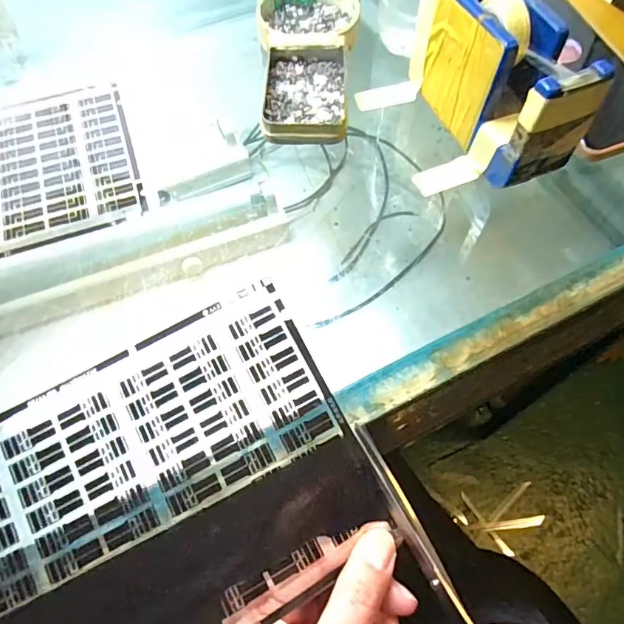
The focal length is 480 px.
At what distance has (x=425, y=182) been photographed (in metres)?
0.318

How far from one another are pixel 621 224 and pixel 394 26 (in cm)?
33.3

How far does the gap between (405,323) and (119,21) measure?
1.865ft

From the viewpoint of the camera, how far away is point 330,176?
1.795ft

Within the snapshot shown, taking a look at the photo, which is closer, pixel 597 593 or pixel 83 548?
pixel 83 548

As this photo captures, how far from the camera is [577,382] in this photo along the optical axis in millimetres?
1058

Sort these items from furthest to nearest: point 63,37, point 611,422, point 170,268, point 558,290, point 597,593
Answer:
point 611,422, point 597,593, point 63,37, point 170,268, point 558,290

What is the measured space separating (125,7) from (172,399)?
63.3cm

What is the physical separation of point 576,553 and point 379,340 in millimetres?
773

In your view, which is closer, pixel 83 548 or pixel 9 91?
pixel 83 548

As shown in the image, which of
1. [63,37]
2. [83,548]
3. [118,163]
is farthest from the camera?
[63,37]

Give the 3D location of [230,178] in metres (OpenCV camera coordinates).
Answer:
(-0.092, -0.151, 0.541)

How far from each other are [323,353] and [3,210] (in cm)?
26.2

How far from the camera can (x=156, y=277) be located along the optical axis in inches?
18.71

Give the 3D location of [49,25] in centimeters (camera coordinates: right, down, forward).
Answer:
(-33.4, -36.4, 60.8)

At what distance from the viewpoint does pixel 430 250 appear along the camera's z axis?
503 mm

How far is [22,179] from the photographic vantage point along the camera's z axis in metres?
0.327

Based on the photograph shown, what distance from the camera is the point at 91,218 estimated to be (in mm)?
311

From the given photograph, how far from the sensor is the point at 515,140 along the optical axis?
0.279 m

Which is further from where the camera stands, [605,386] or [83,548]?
[605,386]

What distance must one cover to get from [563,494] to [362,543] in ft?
3.022

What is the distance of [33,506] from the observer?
0.221m

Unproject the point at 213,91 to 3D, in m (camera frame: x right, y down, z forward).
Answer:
(-0.158, -0.355, 0.768)
